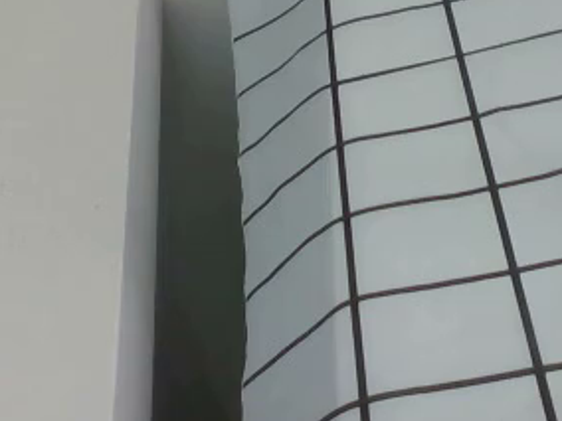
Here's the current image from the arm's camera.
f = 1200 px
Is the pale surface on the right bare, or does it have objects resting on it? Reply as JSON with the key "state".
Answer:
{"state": "bare"}
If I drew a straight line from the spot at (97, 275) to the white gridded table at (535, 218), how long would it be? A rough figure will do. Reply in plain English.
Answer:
They're about 15 cm apart.
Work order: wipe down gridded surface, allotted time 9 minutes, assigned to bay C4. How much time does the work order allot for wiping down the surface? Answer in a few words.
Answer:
9 minutes
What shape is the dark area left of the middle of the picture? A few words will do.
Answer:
a tall, narrow vertical strip
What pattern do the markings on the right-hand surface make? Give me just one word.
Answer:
grid
